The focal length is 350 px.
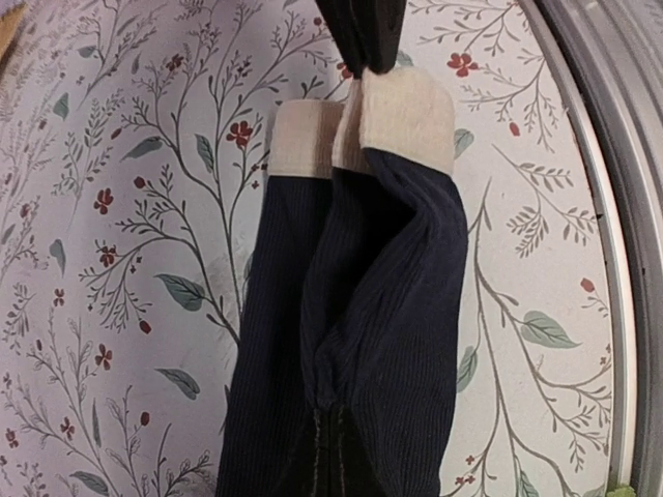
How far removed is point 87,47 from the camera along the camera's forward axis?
0.764 feet

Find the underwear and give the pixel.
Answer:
(352,311)

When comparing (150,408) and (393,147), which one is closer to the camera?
(393,147)

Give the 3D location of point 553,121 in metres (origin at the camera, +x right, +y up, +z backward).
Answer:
(0.123, 0.067, -0.159)

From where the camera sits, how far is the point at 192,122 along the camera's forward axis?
18.8cm

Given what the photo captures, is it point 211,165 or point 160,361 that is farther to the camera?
point 211,165

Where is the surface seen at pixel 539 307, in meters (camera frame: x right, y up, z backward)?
(0.096, -0.029, -0.140)

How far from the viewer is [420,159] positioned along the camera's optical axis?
11.8cm

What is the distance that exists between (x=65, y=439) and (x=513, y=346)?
0.847 ft

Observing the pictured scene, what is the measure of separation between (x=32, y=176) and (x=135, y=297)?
15.5cm

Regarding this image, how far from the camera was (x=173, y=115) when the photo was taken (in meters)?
0.192

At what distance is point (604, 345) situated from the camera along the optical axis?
0.130 metres

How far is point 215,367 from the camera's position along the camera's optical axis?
0.154 m

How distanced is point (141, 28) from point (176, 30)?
0.044 m

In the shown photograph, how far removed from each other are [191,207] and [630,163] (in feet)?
0.830

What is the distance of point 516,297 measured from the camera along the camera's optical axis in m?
0.143

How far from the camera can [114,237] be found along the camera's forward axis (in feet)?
0.586

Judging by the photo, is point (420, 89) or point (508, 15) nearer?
point (420, 89)
